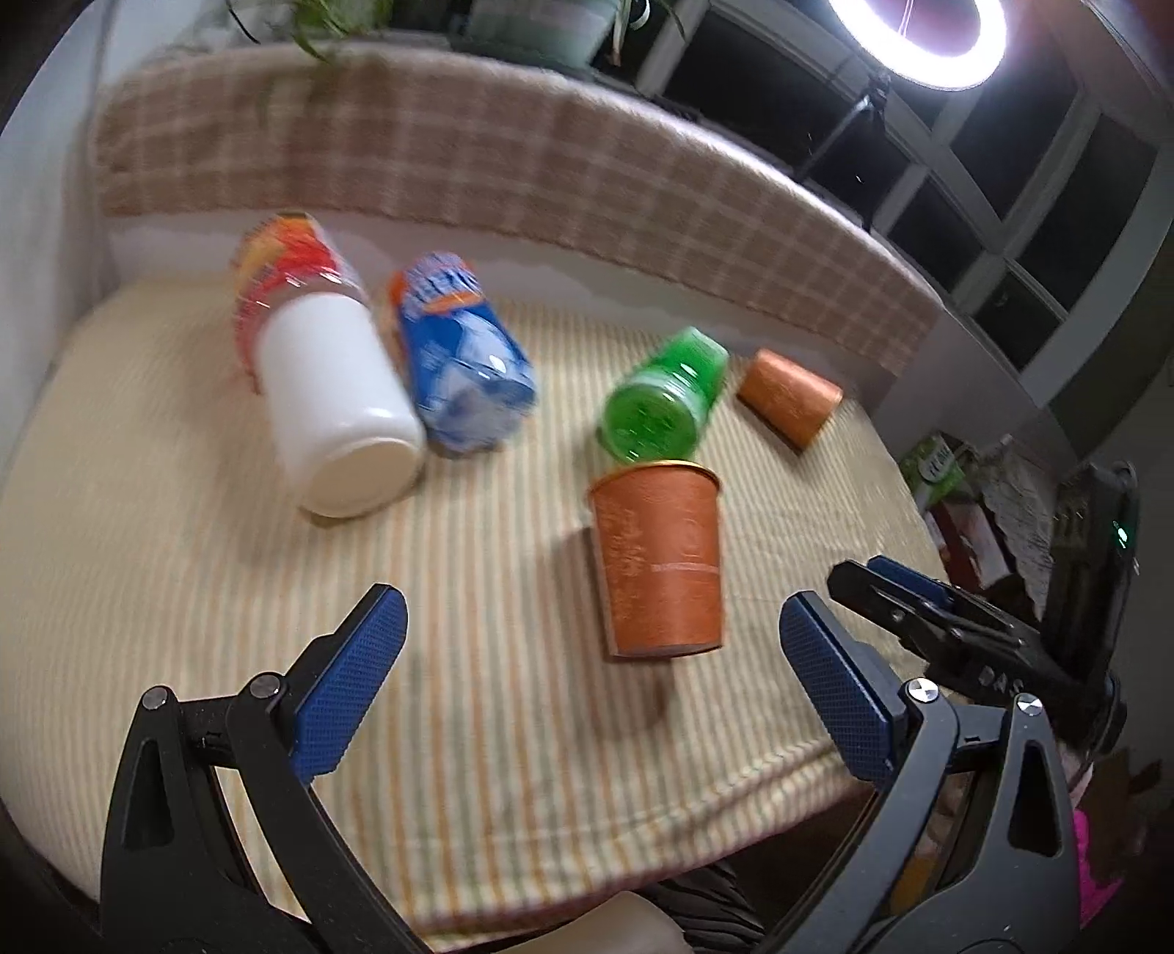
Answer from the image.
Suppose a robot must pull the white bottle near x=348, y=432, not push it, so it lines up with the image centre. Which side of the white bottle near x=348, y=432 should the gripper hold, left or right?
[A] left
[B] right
[B]
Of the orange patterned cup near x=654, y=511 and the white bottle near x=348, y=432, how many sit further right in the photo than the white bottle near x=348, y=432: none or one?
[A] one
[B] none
[A]
